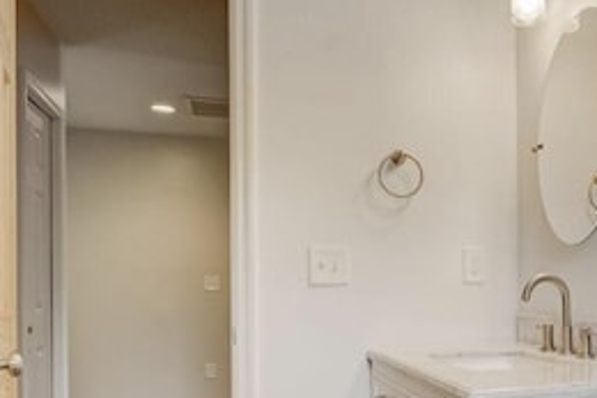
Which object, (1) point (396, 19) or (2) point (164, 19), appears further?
(2) point (164, 19)

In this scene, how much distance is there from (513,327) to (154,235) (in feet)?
12.7

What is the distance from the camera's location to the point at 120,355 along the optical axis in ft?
17.3

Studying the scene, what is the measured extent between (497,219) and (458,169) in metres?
0.23

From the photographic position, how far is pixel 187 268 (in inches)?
214

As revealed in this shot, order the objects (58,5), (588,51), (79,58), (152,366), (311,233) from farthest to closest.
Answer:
(152,366) → (79,58) → (58,5) → (311,233) → (588,51)

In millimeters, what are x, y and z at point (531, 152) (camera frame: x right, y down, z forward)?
(811, -166, 2014)

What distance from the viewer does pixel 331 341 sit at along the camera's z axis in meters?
1.97

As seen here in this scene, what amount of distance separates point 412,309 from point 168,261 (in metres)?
3.69

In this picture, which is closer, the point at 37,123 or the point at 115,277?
the point at 37,123

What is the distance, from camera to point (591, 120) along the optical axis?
158 cm

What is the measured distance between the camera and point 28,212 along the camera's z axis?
3154mm

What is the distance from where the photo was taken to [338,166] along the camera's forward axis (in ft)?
6.71

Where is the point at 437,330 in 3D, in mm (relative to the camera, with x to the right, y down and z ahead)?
(478, 451, 2003)

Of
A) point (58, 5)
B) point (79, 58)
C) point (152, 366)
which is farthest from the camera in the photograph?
point (152, 366)

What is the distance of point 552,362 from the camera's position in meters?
1.47

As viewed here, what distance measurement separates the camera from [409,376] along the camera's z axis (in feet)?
4.88

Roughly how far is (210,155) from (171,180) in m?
0.38

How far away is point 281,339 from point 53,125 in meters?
2.09

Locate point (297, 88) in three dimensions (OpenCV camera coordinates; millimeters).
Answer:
(23, -341, 2066)

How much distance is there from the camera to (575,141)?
166cm

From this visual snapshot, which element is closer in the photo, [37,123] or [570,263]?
[570,263]

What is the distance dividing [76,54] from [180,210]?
186cm
